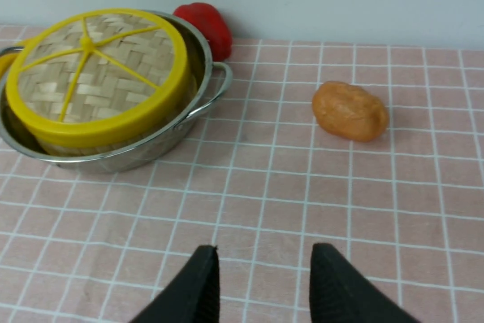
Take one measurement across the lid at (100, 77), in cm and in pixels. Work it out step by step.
Actual size ≈ 21.2 cm
Edges: (8, 101), (186, 56)
Size in pixels = √((186 - 8)² + (101 - 56)²) = 184 px
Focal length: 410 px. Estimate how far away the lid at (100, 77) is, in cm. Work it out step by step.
Distance from the camera = focal length × actual size / size in pixels = 410 × 21.2 / 184 = 47.2 cm
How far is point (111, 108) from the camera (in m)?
0.459
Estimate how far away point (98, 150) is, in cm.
46.5
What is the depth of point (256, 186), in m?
0.485
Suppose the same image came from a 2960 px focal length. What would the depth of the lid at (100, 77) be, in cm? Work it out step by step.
Distance from the camera = focal length × actual size / size in pixels = 2960 × 21.2 / 184 = 341.0 cm
